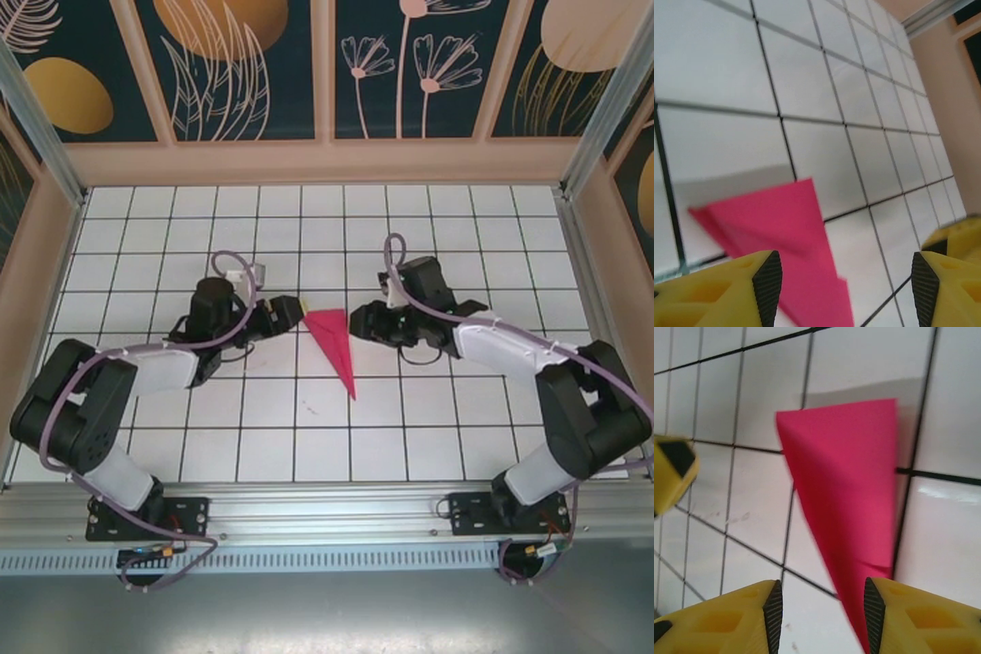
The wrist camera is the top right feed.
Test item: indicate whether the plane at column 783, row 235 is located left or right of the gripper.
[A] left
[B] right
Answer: [A]
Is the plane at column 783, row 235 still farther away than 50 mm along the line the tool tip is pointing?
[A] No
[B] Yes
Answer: [B]
